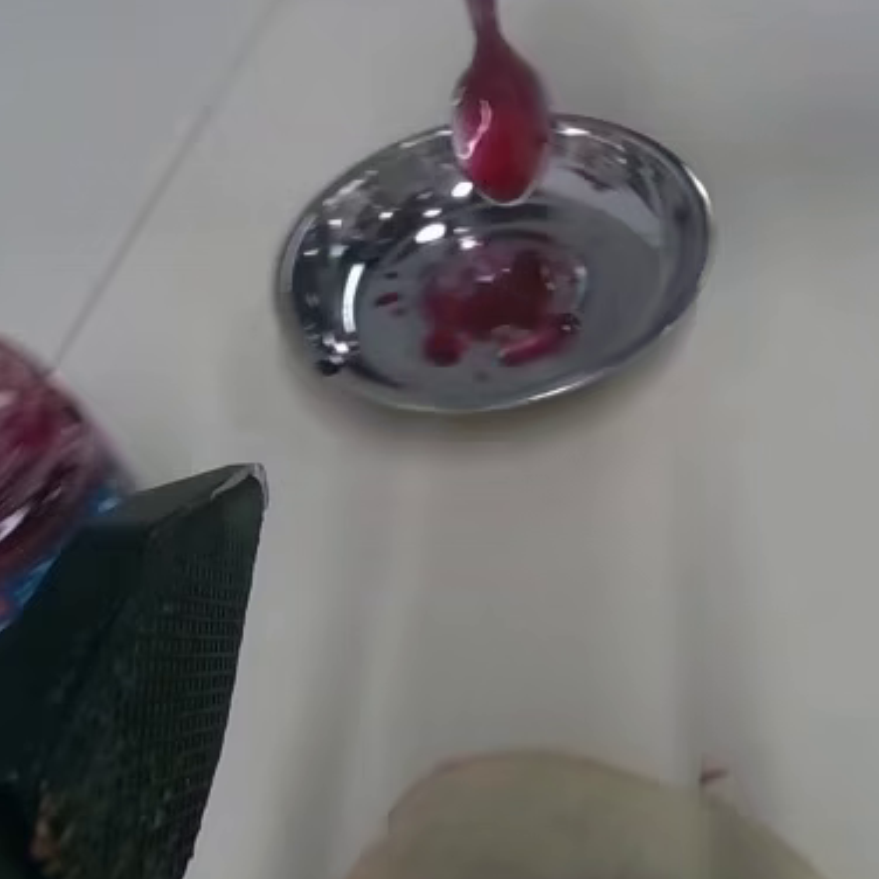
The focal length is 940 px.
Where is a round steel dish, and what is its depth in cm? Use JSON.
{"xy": [445, 300], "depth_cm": 30.8}
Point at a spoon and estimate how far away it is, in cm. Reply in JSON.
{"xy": [501, 118], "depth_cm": 24.9}
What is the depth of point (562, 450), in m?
0.26
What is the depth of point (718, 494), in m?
0.24
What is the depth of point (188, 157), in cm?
39.6
